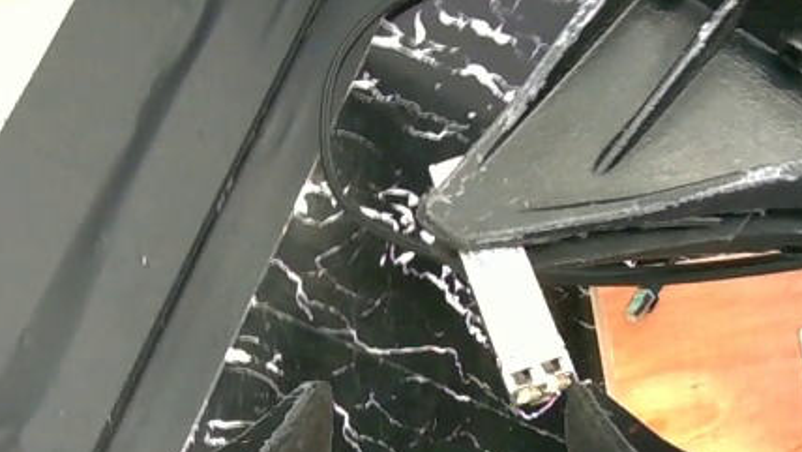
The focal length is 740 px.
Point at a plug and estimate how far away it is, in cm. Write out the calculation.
Location: (516, 319)
Endpoints: (492, 249), (548, 400)
Size in pixels = √((548 - 492)² + (400 - 249)²) = 161 px
True size ≈ 3.4 cm
Depth = focal length × true size / size in pixels = 740 × 3.4 / 161 = 15.6 cm
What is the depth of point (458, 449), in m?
0.479
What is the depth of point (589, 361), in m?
0.518
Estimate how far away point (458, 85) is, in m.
0.505
